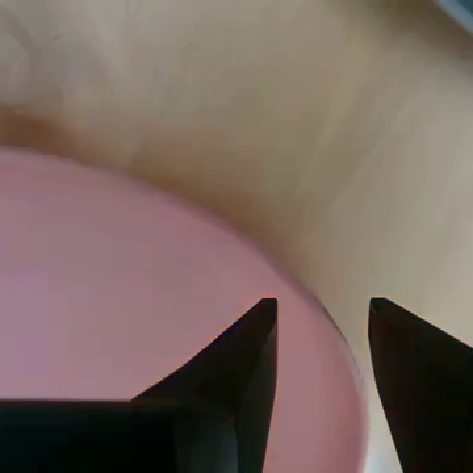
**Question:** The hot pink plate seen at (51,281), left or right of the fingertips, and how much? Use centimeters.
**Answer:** left 7.9

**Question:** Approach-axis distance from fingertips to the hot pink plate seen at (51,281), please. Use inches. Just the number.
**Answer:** 0.7

